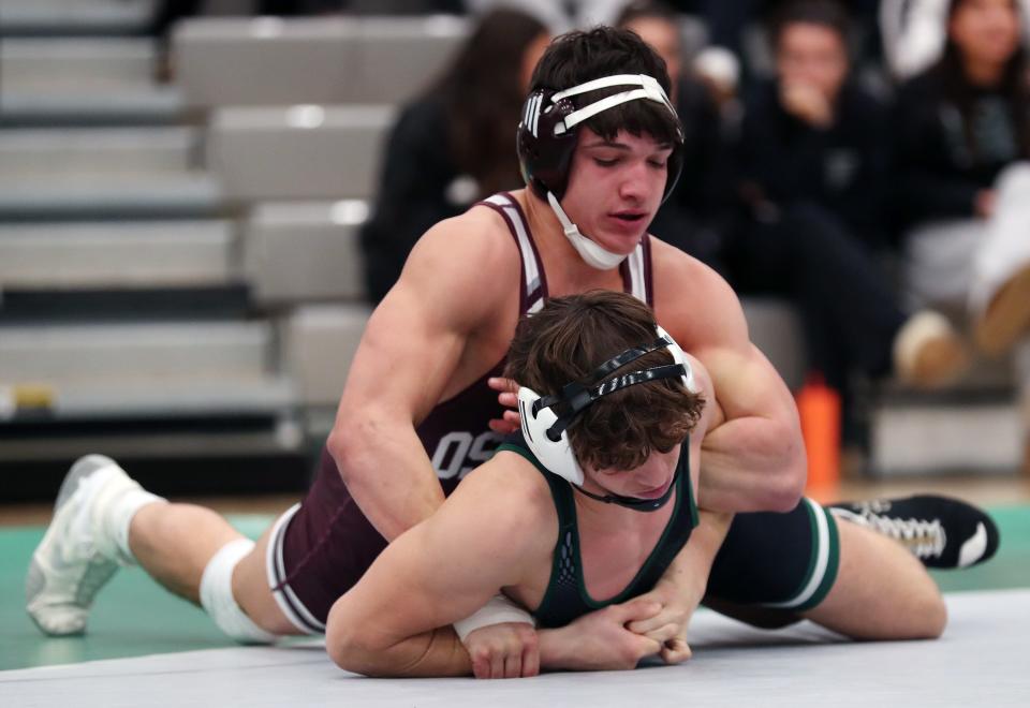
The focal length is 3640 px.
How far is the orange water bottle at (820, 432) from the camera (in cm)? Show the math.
Edge pixels: (818, 378), (817, 498)
Physical size: about 35.7 cm
Size in the image = sqrt((818 - 817)^2 + (498 - 378)^2) = 120 px
Depth = focal length * physical size / size in the image = 3640 * 35.7 / 120 = 1082.9 cm
